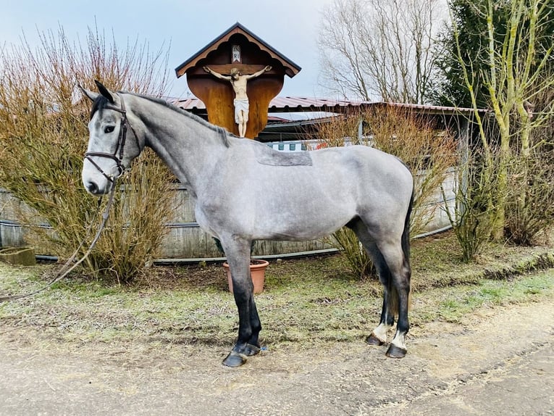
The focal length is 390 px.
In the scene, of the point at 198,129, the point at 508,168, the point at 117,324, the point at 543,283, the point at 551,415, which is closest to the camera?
the point at 551,415

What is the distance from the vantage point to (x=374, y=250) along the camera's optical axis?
10.6 feet

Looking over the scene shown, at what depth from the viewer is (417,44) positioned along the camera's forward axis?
60.0 ft

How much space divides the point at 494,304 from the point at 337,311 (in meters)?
1.72

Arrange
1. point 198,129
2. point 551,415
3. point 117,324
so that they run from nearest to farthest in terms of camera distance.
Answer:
point 551,415 → point 198,129 → point 117,324

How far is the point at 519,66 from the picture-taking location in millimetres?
7805

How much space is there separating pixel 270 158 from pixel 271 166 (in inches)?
3.1

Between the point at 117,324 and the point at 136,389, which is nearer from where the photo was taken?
the point at 136,389

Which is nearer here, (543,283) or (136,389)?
(136,389)

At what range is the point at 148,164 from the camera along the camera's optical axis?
15.4 ft

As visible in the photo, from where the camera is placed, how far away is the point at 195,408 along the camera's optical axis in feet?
7.43

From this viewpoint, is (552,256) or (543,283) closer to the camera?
(543,283)

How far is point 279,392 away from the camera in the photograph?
2432mm

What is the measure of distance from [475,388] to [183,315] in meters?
2.60

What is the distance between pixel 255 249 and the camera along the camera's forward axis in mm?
5968

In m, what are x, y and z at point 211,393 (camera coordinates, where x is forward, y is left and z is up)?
(2.43, 0.41, -1.17)

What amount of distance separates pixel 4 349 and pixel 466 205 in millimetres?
5557

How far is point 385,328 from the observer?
321 cm

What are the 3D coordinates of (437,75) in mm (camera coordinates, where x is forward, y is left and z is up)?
(15404, -6387, 5275)

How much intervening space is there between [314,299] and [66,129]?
352 cm

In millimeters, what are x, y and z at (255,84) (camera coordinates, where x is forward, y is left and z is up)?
(5343, 301, 1710)

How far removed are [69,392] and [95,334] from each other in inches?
41.3

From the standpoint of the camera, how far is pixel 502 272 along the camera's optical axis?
17.4 ft
